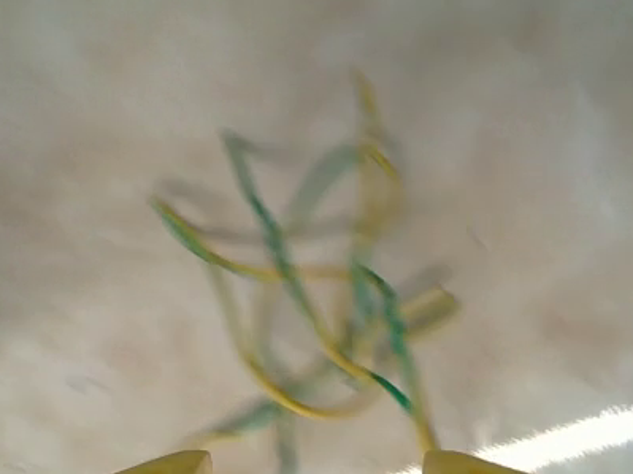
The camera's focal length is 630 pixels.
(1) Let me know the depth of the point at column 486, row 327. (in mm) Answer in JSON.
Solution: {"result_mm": 184}
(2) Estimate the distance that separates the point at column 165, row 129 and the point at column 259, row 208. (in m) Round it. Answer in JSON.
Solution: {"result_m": 0.04}
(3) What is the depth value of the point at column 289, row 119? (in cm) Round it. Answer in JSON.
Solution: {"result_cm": 19}
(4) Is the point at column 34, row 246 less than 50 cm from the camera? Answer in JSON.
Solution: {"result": true}
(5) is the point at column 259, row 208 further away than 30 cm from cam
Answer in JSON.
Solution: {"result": false}
